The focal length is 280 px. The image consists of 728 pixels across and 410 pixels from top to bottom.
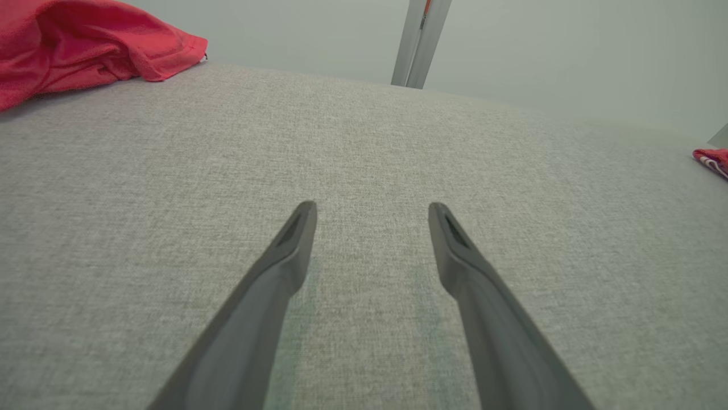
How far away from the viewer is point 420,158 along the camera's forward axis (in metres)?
0.191

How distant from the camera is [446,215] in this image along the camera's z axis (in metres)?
0.095

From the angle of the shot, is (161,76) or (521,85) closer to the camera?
(161,76)

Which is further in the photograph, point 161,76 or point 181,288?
point 161,76

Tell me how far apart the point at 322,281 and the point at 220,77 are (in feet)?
0.723

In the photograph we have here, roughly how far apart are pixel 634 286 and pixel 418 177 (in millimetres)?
130

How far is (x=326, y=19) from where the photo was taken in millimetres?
514

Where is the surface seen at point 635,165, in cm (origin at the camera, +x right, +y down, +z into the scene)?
(25.9, -2.8, 25.3)

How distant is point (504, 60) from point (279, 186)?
0.633 m

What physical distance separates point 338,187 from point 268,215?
1.64 inches

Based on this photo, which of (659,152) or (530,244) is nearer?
(530,244)

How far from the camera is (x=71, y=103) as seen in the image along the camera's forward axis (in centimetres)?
17.7

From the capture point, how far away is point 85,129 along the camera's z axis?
0.159 m

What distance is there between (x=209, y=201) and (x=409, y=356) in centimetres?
11.3

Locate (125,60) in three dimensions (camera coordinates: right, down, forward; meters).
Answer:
(-0.181, -0.103, 0.204)

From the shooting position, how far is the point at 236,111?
7.79 inches

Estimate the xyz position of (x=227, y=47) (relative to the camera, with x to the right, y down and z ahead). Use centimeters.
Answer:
(-26.2, -28.7, 53.2)

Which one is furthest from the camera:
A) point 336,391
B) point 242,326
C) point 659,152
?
point 659,152

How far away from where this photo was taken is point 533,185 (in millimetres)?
192

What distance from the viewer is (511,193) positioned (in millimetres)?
179

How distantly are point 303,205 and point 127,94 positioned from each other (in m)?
0.194

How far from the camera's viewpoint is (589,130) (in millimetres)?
307

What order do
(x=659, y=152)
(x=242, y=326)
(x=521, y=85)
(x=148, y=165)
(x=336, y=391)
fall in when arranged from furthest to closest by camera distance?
1. (x=521, y=85)
2. (x=659, y=152)
3. (x=148, y=165)
4. (x=336, y=391)
5. (x=242, y=326)
